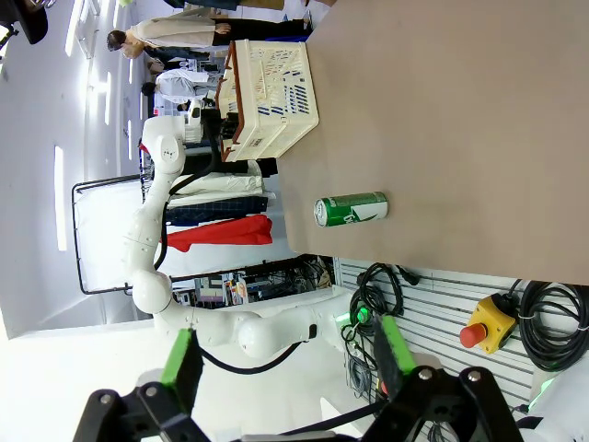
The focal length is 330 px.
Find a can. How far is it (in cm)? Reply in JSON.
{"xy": [346, 209], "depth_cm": 56.7}
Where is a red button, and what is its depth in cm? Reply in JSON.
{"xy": [473, 333], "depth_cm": 47.5}
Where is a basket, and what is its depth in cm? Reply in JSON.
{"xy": [264, 87], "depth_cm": 77.4}
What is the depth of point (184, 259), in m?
2.525
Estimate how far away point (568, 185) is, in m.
0.263
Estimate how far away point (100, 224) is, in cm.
246.1
